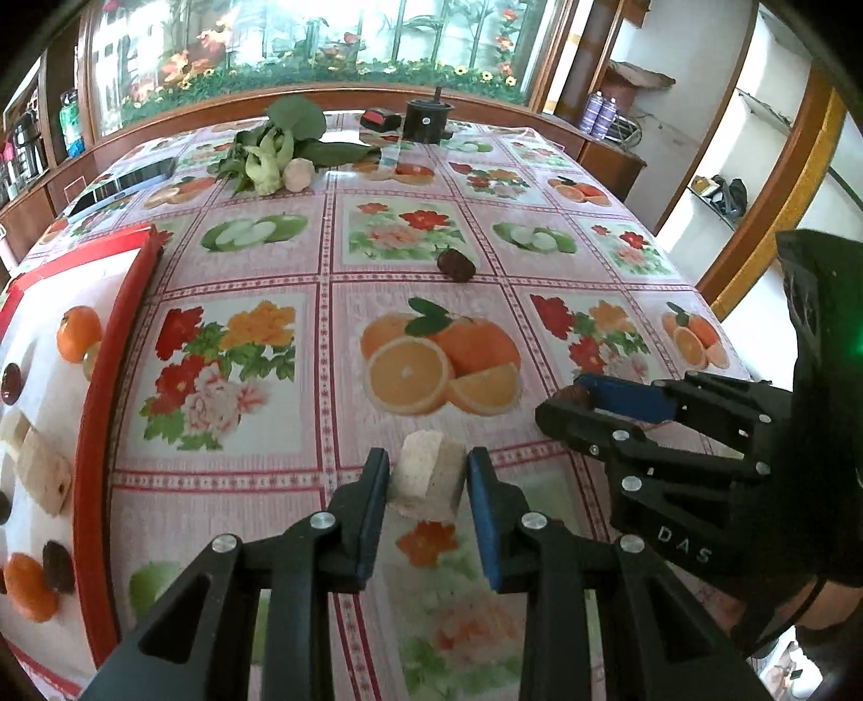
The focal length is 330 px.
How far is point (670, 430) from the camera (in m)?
0.174
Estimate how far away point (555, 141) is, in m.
1.050
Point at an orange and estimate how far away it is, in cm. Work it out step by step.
Position in the image: (409, 373)
Opposite edges: (367, 368), (447, 383)
Span in pixels = √((447 - 367)² + (383 - 368)²) = 81 px
Real span ≈ 4.1 cm
Distance = focal length · real span / span in pixels = 330 · 4.1 / 81 = 16.7 cm
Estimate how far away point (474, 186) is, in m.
0.312
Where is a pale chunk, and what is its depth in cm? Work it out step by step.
Position in the image: (426, 480)
Opposite edges: (394, 467), (463, 484)
Span in pixels = √((463 - 394)² + (484 - 467)²) = 71 px
Real span ≈ 2.4 cm
Distance = focal length · real span / span in pixels = 330 · 2.4 / 71 = 11.2 cm
